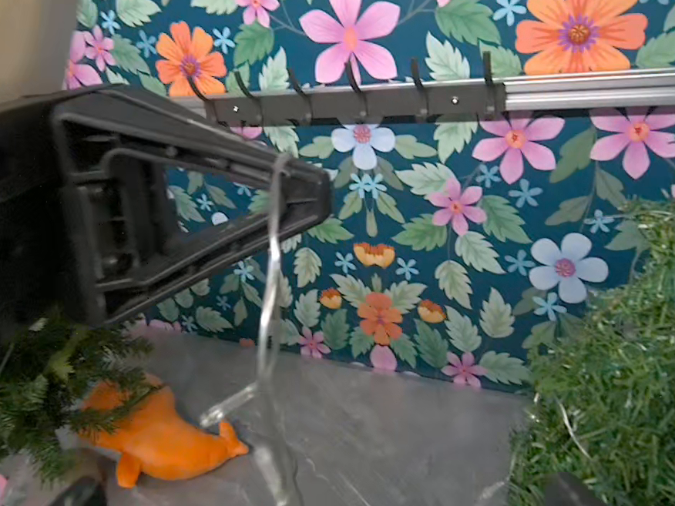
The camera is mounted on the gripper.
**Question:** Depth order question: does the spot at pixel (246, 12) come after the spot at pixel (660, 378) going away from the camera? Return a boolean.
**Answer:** true

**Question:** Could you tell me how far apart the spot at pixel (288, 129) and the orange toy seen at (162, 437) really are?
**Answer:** approximately 41.1 cm

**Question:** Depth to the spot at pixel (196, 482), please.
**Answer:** approximately 68.2 cm

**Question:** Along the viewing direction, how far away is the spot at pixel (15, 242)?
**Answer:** approximately 13.7 cm

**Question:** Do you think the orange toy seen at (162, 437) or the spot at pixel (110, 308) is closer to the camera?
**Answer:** the spot at pixel (110, 308)

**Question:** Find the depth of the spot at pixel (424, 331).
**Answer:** approximately 77.4 cm

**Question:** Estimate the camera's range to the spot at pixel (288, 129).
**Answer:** approximately 70.7 cm

